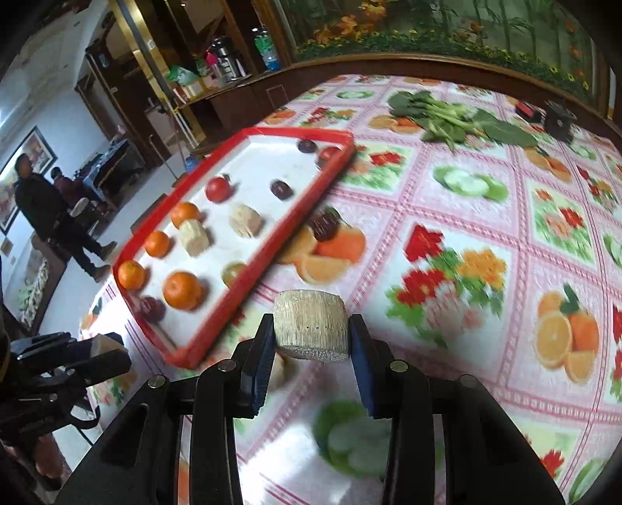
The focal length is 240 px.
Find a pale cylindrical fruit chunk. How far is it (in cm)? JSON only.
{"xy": [310, 324], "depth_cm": 9.8}
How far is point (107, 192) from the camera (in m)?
2.451
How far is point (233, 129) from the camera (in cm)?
132.0
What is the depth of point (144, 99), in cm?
292.5
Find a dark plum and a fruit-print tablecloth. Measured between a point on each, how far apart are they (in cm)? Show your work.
Dark plum: at (325, 226), depth ≈ 20.0 cm
Fruit-print tablecloth: at (485, 240), depth ≈ 15.9 cm
Gap in the image plane ≈ 13.3 cm
Depth gap = 20.0 - 15.9 = 4.1 cm
Total distance = √(gap in the image plane² + depth gap²) = √(13.3² + 4.1²) = 13.9 cm
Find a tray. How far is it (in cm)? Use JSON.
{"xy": [296, 213], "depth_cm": 20.2}
